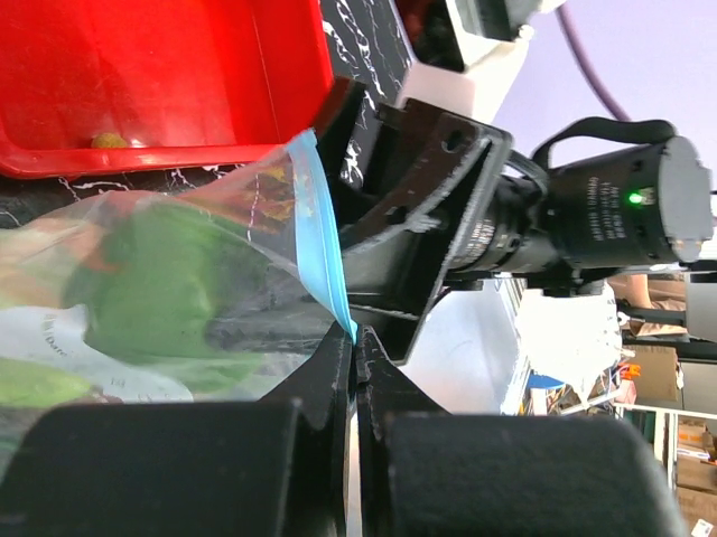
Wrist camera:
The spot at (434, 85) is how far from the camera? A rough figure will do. 7 inches.
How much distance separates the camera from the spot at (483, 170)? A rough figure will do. 6 inches.
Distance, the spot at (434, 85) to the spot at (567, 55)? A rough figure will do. 23 inches.
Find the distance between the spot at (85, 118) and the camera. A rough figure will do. 13 inches.
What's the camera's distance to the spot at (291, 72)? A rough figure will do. 17 inches.
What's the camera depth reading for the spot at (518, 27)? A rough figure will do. 7 inches.
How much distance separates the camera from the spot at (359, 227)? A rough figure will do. 6 inches.
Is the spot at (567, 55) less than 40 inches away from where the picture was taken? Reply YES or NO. YES.
